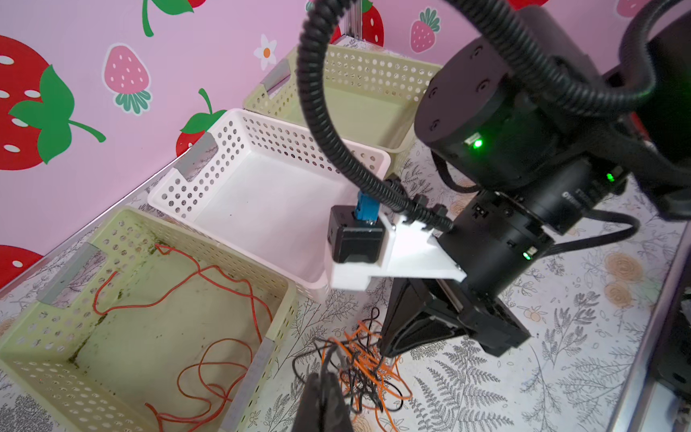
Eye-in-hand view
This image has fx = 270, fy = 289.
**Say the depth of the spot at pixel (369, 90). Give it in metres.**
Its depth is about 0.572 metres.

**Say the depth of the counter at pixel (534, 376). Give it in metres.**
Its depth is about 0.311 metres.

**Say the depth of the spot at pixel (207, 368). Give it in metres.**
Its depth is about 0.318 metres.

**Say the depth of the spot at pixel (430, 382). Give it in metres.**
Its depth is about 0.309 metres.

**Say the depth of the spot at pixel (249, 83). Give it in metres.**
Its depth is about 0.610 metres.

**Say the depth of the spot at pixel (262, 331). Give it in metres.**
Its depth is about 0.340 metres.

